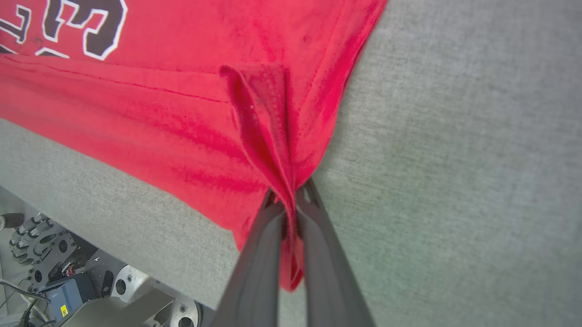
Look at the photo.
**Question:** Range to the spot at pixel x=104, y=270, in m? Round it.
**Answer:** 0.42m

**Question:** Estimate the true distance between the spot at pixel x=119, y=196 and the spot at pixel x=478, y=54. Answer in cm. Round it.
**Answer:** 21cm

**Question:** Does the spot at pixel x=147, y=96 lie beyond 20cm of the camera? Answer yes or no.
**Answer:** No

